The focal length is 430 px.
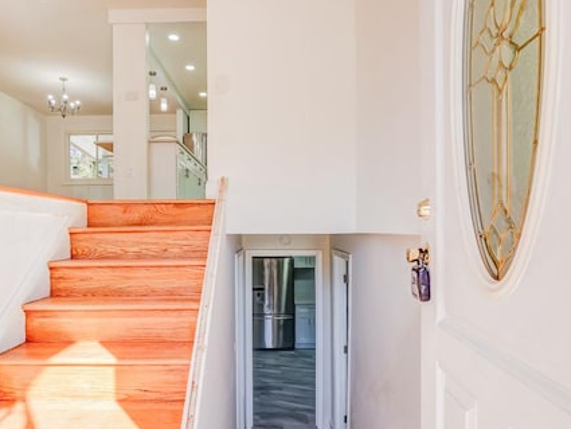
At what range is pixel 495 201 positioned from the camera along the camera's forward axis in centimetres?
94

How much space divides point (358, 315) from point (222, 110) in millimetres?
1903

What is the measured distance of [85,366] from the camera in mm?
1775

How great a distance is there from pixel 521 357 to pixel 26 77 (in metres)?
7.34

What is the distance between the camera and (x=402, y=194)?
2119 millimetres

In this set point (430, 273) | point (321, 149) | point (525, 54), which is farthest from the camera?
point (321, 149)

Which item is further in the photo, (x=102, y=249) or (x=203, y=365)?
(x=102, y=249)

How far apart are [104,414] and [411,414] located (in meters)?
1.44

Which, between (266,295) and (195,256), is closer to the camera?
(195,256)

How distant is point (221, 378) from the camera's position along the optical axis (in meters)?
2.47

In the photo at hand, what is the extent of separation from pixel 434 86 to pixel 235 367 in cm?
314

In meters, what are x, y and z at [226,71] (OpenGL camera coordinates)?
(-0.44, 1.04, -3.23)

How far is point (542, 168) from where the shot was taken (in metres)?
0.75

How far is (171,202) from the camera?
3.02 metres

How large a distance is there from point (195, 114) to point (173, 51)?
332cm

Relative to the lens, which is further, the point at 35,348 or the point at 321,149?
the point at 321,149

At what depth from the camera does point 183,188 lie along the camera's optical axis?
5.92 metres

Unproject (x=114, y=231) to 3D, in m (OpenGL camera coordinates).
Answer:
(-1.07, -0.11, -2.66)

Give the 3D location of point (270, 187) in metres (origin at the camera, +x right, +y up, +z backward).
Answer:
(-0.12, 0.19, -3.20)

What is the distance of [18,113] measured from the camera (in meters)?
7.40

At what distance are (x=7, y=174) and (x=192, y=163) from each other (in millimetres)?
3124

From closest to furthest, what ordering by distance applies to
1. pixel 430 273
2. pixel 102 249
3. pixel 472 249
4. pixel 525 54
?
pixel 525 54 → pixel 472 249 → pixel 430 273 → pixel 102 249

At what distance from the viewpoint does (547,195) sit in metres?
0.73
